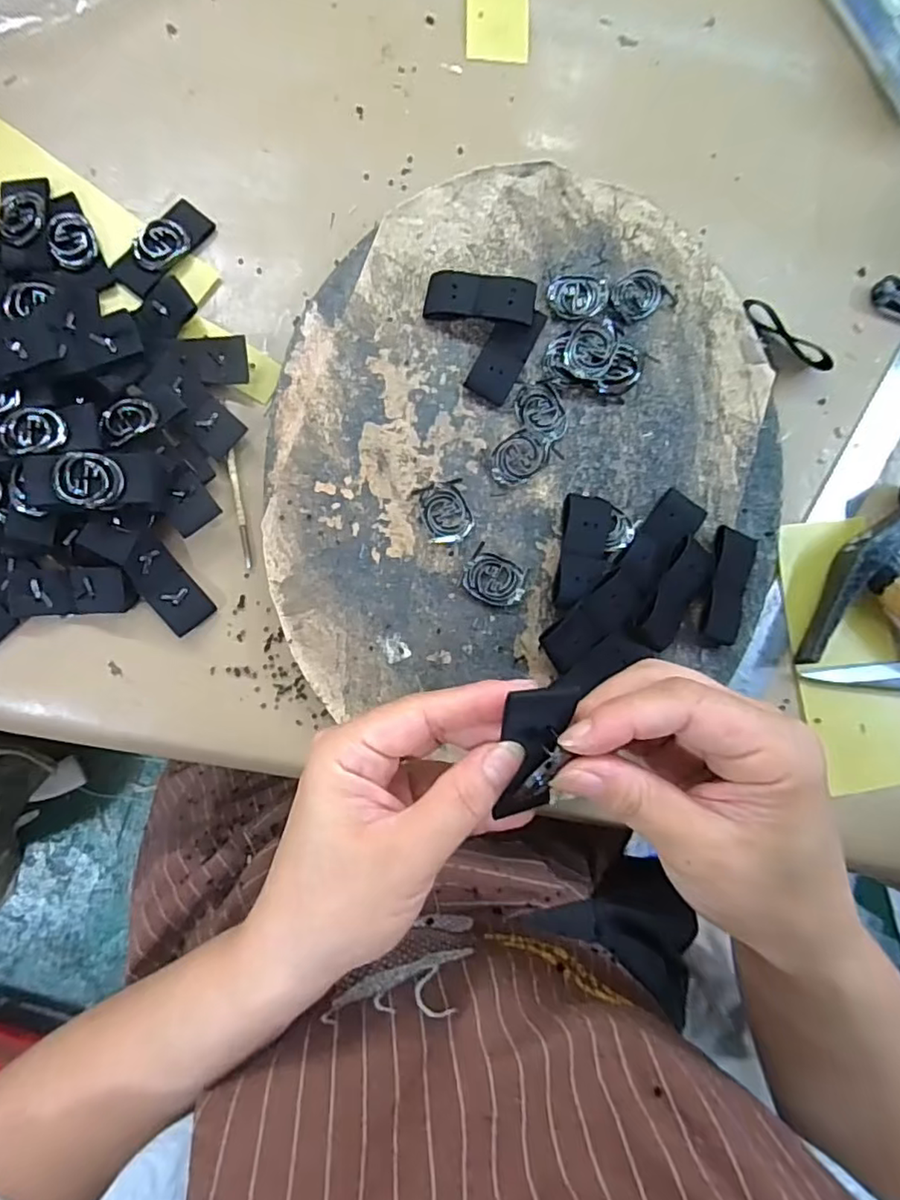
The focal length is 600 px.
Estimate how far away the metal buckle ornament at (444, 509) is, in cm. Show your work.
Opposite edges: (432, 483), (457, 543)
Actual size ≈ 3.6 cm
Apparent size = √((457 - 432)² + (543 - 483)²) = 65 px
Distance from the camera = focal length · actual size / apparent size = 600 · 3.6 / 65 = 33.2 cm
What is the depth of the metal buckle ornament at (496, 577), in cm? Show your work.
Opposite edges: (465, 566), (523, 596)
Actual size ≈ 3.5 cm
Apparent size = √((523 - 465)² + (596 - 566)²) = 65 px
Distance from the camera = focal length · actual size / apparent size = 600 · 3.5 / 65 = 32.3 cm
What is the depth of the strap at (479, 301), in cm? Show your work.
Opposite edges: (425, 295), (535, 300)
Actual size ≈ 6.1 cm
Apparent size = √((535 - 425)² + (300 - 295)²) = 110 px
Distance from the camera = focal length · actual size / apparent size = 600 · 6.1 / 110 = 33.3 cm
